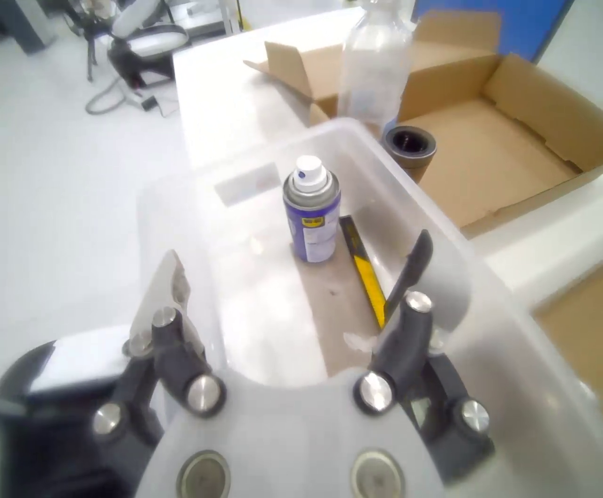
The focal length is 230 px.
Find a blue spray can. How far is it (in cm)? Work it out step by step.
Location: (311, 215)
Opposite edges: (285, 209), (339, 209)
Span in pixels = 339 - 285 = 54 px
Physical span ~ 4.1 cm
Depth = focal length * physical span / span in pixels = 230 * 4.1 / 54 = 17.5 cm
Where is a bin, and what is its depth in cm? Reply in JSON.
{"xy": [438, 222], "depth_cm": 14.0}
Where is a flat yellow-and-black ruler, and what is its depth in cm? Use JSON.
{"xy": [365, 270], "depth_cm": 22.1}
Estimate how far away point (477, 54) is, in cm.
30.4
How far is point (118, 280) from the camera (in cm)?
108.4
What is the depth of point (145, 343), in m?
0.077
